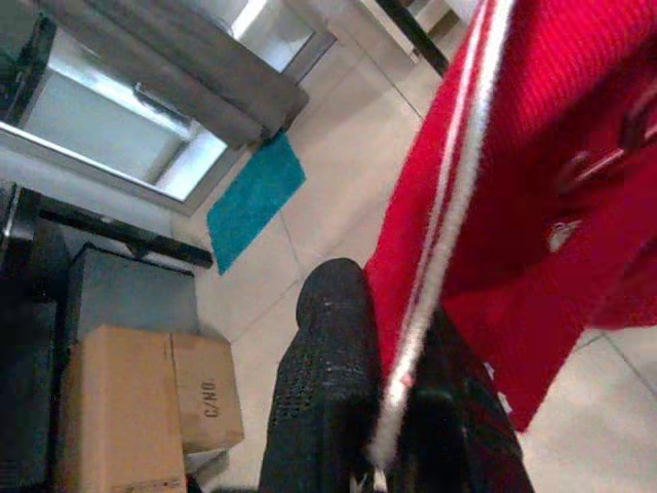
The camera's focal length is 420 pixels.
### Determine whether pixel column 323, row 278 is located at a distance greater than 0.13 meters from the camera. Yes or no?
No.

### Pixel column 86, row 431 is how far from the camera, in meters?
0.923 meters.

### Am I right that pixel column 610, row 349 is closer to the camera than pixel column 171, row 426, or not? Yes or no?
Yes.

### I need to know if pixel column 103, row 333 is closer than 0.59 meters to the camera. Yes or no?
No.

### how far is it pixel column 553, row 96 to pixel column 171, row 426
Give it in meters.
1.137 meters.

